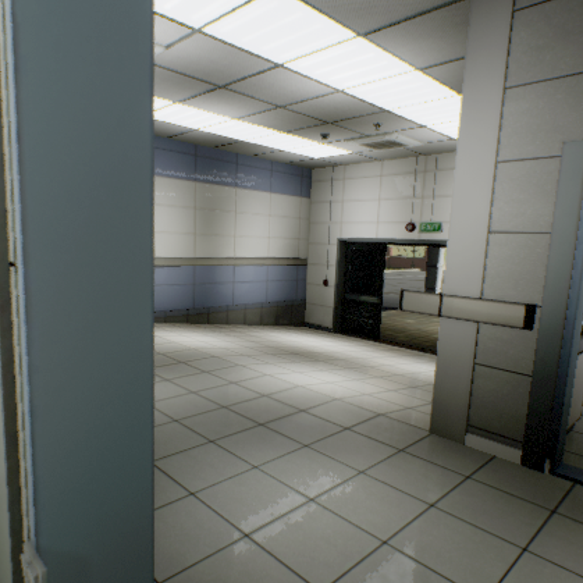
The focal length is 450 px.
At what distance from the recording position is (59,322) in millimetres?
645

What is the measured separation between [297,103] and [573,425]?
477cm

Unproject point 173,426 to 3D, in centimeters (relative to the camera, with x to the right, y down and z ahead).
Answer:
(-95, 109, 350)

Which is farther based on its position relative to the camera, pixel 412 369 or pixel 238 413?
pixel 412 369

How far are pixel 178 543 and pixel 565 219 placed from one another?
2.98 metres

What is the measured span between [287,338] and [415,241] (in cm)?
328

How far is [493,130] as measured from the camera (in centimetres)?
323

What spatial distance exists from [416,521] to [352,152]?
7.63 m

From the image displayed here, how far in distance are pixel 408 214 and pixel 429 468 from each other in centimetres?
697

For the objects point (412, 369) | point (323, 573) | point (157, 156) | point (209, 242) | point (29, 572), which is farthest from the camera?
point (209, 242)

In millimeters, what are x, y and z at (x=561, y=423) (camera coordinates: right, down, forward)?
(1814, 897, 3033)

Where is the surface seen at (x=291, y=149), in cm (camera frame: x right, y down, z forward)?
(-2, -274, 878)

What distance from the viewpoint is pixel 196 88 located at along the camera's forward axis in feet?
17.9

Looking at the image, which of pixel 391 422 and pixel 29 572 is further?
pixel 391 422

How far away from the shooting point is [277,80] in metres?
5.10

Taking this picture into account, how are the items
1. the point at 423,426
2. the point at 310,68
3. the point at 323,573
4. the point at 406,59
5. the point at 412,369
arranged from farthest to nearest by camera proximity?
the point at 412,369, the point at 310,68, the point at 406,59, the point at 423,426, the point at 323,573

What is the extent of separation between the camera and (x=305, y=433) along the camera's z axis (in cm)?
350

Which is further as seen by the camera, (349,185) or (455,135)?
(349,185)

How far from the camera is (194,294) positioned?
893 cm

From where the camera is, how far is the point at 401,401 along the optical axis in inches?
181

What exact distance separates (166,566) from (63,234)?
1904mm

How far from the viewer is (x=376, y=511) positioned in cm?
250

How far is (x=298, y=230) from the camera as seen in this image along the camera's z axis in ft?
35.8
